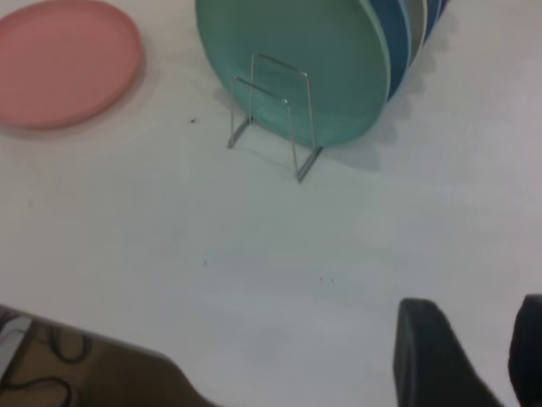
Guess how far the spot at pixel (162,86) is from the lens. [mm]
594 mm
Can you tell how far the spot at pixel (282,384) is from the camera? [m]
0.413 m
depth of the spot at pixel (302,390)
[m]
0.410 m
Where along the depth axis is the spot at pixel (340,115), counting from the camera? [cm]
50.3 cm
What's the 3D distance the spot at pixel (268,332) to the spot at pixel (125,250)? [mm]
155 mm
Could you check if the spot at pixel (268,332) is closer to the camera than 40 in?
yep
